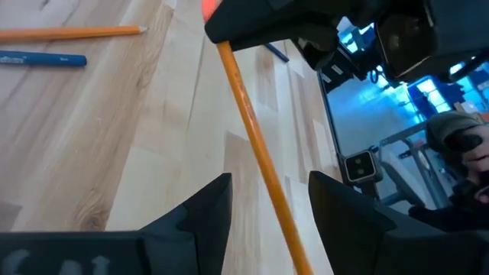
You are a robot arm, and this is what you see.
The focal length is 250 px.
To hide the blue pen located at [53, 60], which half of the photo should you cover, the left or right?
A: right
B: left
B
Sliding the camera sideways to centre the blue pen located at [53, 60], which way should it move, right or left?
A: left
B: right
A
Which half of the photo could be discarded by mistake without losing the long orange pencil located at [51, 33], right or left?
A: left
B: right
B
